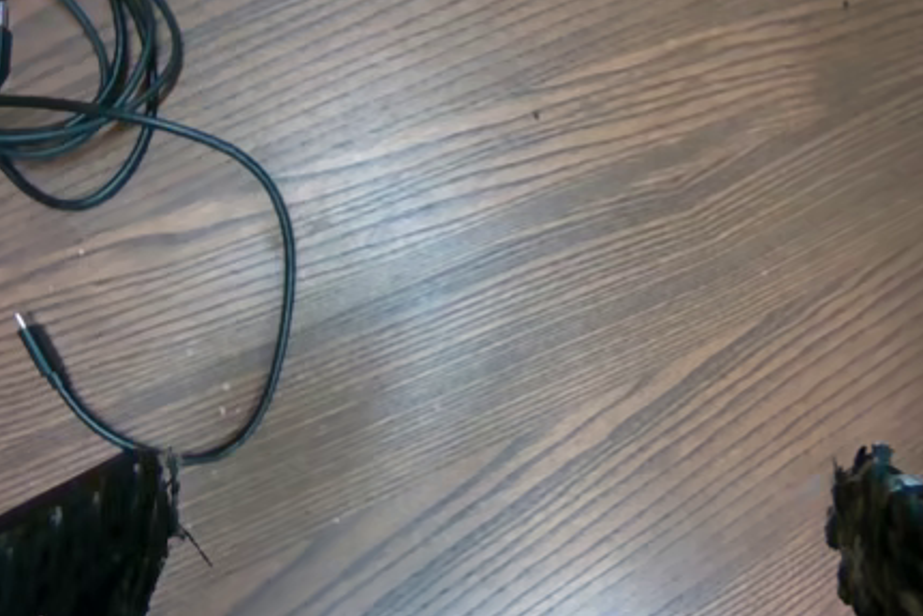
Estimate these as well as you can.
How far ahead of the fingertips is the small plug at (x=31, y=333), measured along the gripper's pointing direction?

The gripper's remaining advance to be level with the small plug at (x=31, y=333) is 0.179 m.

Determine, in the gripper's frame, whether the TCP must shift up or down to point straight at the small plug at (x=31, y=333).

To aim directly at the small plug at (x=31, y=333), the end effector must shift, in its own frame, down.

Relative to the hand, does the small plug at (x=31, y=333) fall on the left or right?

The small plug at (x=31, y=333) lies to the gripper's left.

